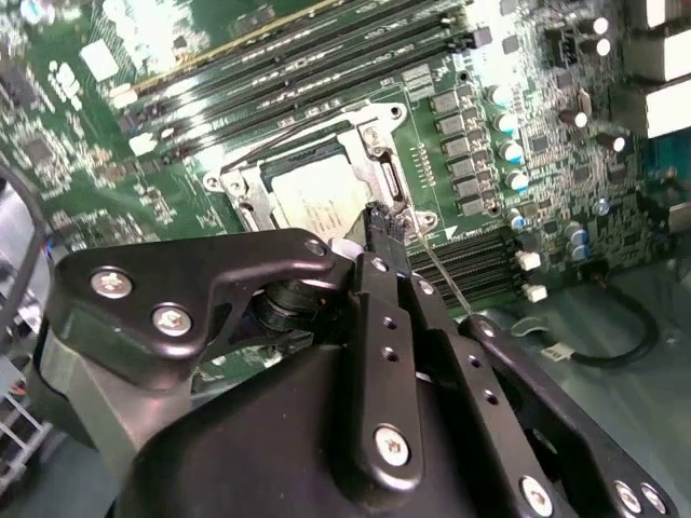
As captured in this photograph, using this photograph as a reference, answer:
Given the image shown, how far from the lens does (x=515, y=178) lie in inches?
7.76

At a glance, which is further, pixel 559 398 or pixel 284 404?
pixel 559 398

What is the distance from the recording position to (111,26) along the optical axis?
0.180 m

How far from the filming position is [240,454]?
6.0 cm

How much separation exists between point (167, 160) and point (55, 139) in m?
0.061

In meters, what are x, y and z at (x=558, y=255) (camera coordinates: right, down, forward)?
(0.113, 0.000, 0.223)

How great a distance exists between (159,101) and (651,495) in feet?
0.690

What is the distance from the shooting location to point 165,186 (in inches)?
8.39

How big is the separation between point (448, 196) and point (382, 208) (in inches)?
2.23

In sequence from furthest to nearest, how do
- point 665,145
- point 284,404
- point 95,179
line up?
point 95,179
point 665,145
point 284,404

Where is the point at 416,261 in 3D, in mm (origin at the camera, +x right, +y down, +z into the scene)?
(38, 3, 225)

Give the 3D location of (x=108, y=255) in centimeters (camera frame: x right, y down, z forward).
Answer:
(-4.3, 0.0, 7.8)

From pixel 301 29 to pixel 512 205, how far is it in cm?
12.7

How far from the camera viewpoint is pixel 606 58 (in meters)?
0.179

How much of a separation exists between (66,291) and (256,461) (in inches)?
1.58

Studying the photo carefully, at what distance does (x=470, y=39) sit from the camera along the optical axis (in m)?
0.164

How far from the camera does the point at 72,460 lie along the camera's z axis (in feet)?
0.862

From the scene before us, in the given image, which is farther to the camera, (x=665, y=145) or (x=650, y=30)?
(x=665, y=145)

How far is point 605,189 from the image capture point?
0.206 metres

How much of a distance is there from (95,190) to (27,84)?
0.053 metres

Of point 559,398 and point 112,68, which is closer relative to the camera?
point 559,398

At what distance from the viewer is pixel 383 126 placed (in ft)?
0.628

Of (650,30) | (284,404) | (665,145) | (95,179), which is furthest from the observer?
(95,179)
